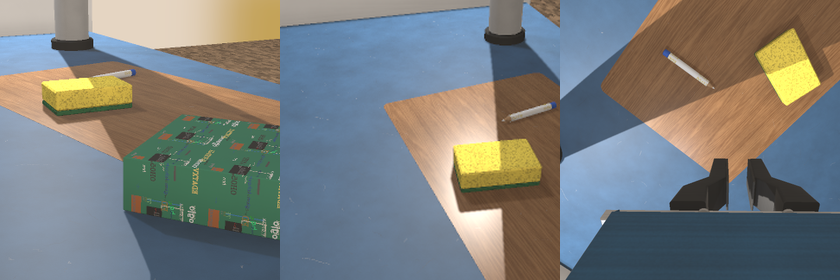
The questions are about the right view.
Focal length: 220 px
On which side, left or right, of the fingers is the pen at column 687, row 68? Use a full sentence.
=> Relative to the end effector, the pen at column 687, row 68 falls on the left.
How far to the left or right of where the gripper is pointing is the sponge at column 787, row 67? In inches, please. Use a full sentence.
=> The lateral move that lines the hand up with the sponge at column 787, row 67 is 3.8 inches right.
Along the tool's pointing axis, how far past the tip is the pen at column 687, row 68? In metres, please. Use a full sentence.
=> The gripper's remaining advance to be level with the pen at column 687, row 68 is 0.268 metres.
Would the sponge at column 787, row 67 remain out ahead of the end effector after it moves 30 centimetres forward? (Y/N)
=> N
